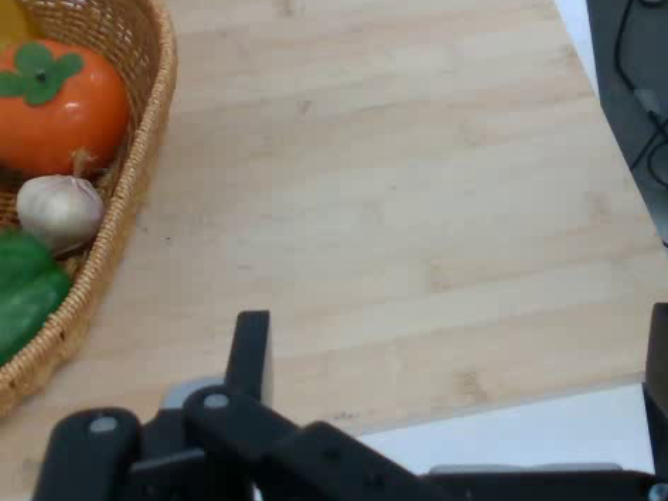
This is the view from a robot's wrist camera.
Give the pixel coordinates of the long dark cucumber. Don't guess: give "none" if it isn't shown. none
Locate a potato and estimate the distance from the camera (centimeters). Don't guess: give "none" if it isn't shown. none
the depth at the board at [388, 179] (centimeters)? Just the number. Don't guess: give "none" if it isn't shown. 54.7
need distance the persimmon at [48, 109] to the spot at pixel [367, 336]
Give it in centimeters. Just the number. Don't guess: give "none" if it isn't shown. 22.5
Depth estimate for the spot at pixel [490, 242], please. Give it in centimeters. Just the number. 51.9
